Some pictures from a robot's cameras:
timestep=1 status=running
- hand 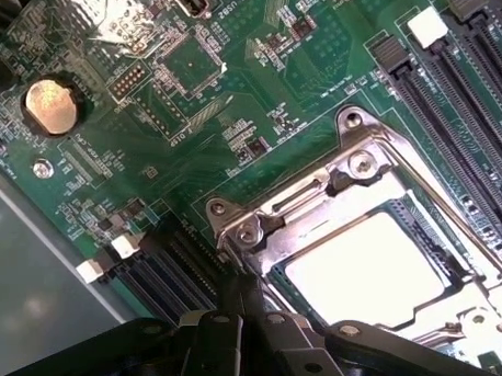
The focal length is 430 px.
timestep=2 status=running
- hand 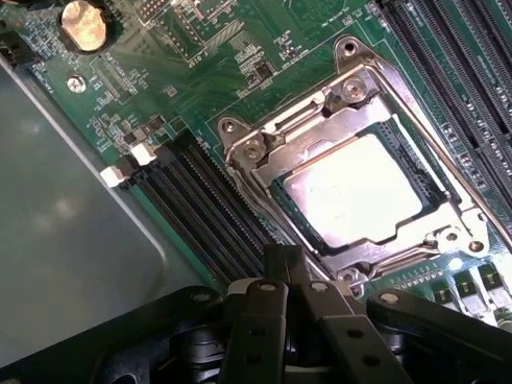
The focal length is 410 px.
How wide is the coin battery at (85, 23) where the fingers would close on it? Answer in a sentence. From the image, the width of the coin battery at (85, 23) is estimated at 20 millimetres.
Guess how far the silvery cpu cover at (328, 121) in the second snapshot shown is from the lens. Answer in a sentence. From where the picture was taken, the silvery cpu cover at (328, 121) in the second snapshot shown is about 149 millimetres away.
